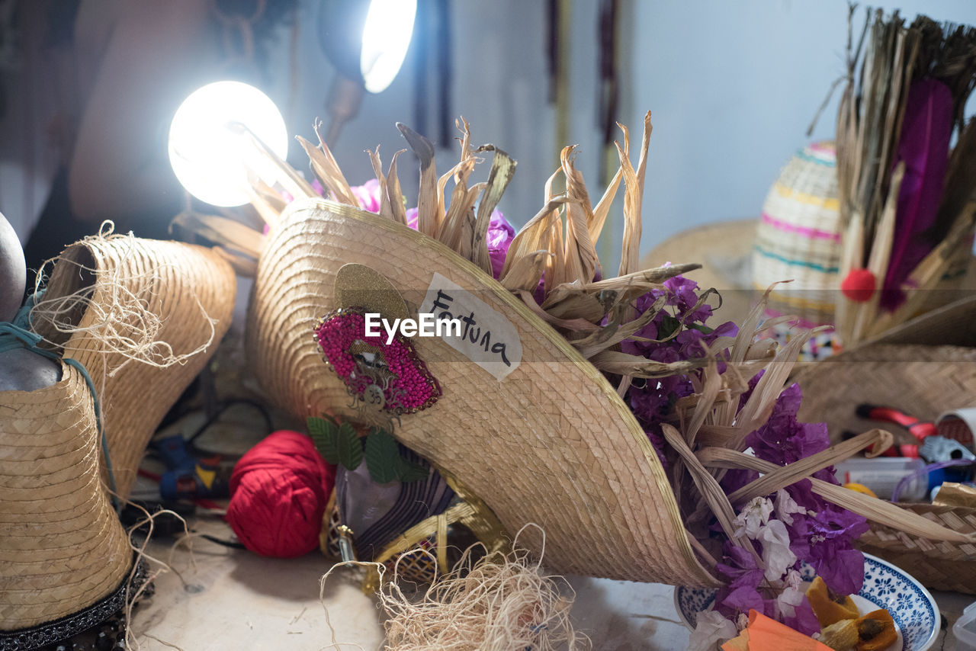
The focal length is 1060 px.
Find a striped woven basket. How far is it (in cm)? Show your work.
Pixel: (801, 237)
Edges: (801, 323), (809, 145)
Size in the image = √((809 − 801)² + (323 − 145)²) = 178 px
Physical size ≈ 20.1 cm
Distance from the camera = focal length × physical size / size in the image = 1060 × 20.1 / 178 = 119.7 cm
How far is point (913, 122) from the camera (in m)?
1.096
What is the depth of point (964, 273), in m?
1.155
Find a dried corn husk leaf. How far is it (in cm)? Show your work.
Pixel: (813, 465)
Edges: (729, 500), (889, 434)
Size in the image = √((889 − 729)² + (500 − 434)²) = 173 px
Physical size ≈ 11.2 cm
Distance from the camera = focal length × physical size / size in the image = 1060 × 11.2 / 173 = 68.6 cm
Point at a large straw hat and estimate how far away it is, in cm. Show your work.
Pixel: (477, 411)
Edges: (271, 239), (715, 583)
Size in the image = √((715 − 271)² + (583 − 239)²) = 562 px
Physical size ≈ 38.2 cm
Distance from the camera = focal length × physical size / size in the image = 1060 × 38.2 / 562 = 72.0 cm
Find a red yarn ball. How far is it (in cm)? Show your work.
Pixel: (280, 496)
Edges: (268, 556), (293, 431)
Size in the image = √((293 − 268)² + (556 − 431)²) = 127 px
Physical size ≈ 9.9 cm
Distance from the camera = focal length × physical size / size in the image = 1060 × 9.9 / 127 = 82.6 cm
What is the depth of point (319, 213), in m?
0.770
